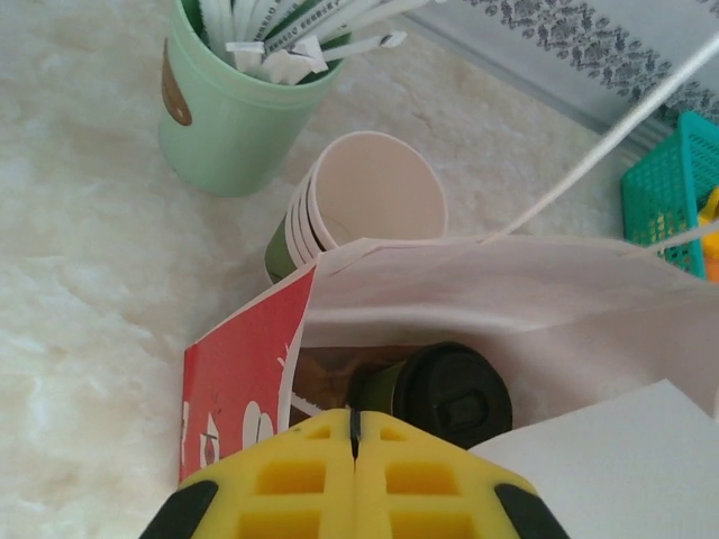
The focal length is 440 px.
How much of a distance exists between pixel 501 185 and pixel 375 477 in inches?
20.04

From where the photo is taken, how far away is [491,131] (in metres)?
0.539

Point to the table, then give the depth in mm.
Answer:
[79,282], 314 mm

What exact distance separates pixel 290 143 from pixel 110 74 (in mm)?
167

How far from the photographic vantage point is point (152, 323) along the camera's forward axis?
328 mm

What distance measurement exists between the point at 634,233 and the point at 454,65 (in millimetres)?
322

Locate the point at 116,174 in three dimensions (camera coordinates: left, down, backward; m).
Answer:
(0.184, -0.077, -0.342)

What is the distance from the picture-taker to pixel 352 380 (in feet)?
1.158

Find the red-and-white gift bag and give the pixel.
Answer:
[242, 376]

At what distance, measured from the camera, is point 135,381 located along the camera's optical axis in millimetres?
315

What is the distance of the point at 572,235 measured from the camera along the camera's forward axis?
560 millimetres

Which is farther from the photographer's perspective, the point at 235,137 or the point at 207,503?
the point at 235,137

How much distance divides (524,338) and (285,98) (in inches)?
8.06

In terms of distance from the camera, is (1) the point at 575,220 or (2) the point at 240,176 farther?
(1) the point at 575,220

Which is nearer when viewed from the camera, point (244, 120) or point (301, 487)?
point (301, 487)

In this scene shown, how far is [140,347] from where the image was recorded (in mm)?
321

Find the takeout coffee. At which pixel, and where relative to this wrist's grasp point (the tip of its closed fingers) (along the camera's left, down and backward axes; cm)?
(449, 393), offset (-6.0, 4.0, -18.0)

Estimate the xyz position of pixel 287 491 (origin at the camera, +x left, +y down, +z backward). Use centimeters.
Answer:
(1.1, 3.6, -7.3)

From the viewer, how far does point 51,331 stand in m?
0.300

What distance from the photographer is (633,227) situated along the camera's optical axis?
1.915ft
